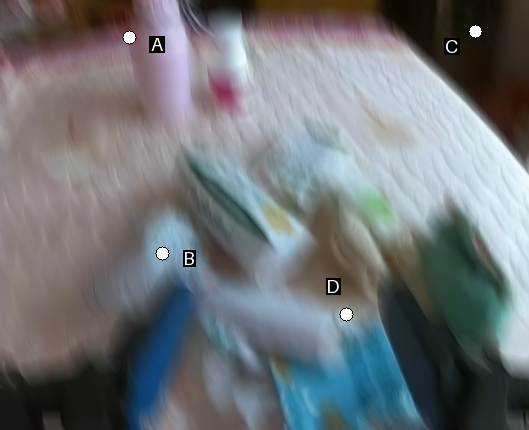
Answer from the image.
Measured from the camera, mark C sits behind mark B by 39.3 inches.
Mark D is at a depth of 9.9 inches.
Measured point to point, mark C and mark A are 56.0 inches apart.
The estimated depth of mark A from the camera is 24.7 inches.
